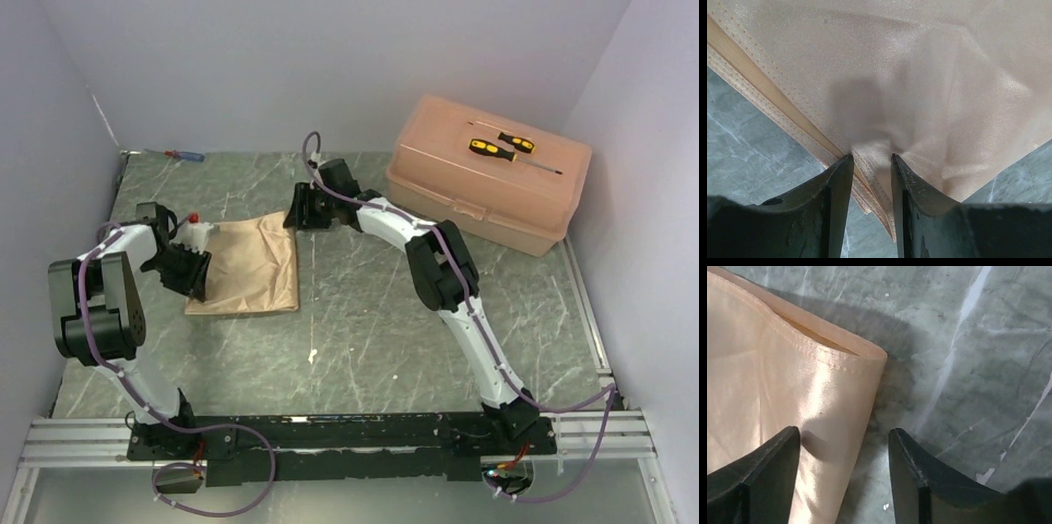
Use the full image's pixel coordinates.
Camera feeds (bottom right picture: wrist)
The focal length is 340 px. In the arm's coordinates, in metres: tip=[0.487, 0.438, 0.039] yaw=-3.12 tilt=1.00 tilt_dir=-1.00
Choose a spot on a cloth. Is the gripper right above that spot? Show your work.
Cloth: at (731, 369)
Going straight down, the gripper lands at: (854, 431)
Error right in the picture ≈ -0.106 m
Error up in the picture ≈ 0.027 m
Picture right, in the arm's axes = (cos(yaw), sin(yaw)) = (cos(-3.12), sin(-3.12)) = (-1.000, -0.022)
Picture up, in the arm's axes = (-sin(yaw), cos(yaw)) = (0.022, -1.000)
Move = error right × picture right + error up × picture up = -0.106 × (-1.000, -0.022) + 0.027 × (0.022, -1.000) = (0.107, -0.025) m
New position = tip + move = (0.487, 0.438) + (0.107, -0.025) = (0.594, 0.413) m
Distance to move = √(0.107² + (-0.025)²) = 0.110 m
Lined up (within 0.02 m)? 0.110 ≥ 0.02, so no
